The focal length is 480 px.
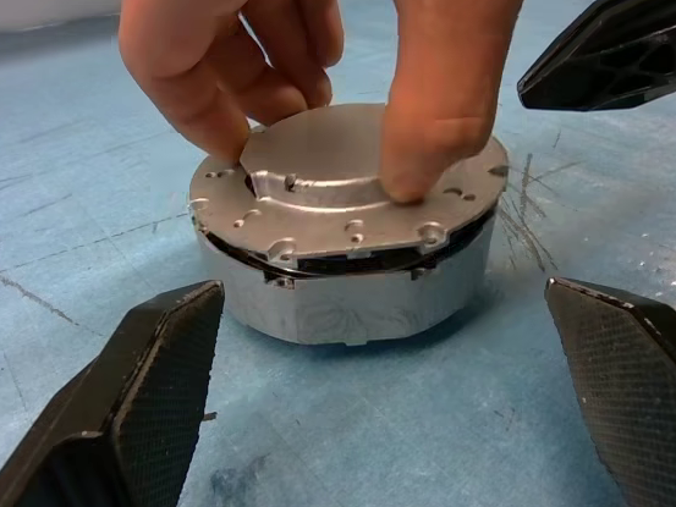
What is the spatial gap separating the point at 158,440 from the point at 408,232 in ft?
0.225

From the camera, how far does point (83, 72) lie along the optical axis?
1.205 ft

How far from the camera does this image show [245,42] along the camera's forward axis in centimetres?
14.7

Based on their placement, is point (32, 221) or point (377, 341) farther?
point (32, 221)

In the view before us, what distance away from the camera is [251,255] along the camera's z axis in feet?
0.390

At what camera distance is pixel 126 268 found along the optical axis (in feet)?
0.581

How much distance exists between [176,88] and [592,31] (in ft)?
0.355

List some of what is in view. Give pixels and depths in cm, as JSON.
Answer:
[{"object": "lid", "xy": [335, 191], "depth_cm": 12.0}, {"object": "motor housing", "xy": [346, 307], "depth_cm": 12.3}]

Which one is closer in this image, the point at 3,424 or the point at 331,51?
the point at 3,424

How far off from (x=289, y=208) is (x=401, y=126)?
4.2 centimetres

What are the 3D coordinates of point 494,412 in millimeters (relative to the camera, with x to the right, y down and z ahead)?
(40, 41, 122)

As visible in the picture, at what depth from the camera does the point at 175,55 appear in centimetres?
11.2

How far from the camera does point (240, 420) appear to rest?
0.125m

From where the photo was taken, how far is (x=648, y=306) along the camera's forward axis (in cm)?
7.5

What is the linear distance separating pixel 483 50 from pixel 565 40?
6.4cm

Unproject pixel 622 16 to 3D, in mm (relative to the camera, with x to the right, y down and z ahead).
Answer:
(71, -60, 117)

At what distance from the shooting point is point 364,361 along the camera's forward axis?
5.43 inches

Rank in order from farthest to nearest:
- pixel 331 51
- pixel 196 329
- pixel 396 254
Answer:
pixel 331 51 > pixel 396 254 > pixel 196 329
